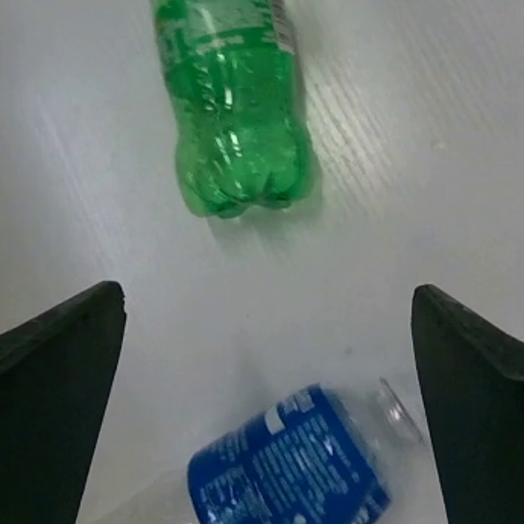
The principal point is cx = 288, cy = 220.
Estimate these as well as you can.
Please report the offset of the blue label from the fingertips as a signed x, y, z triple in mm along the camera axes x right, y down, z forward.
(5, 84, 81)

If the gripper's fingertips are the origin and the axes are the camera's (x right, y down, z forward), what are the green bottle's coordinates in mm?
(-20, -93, 99)

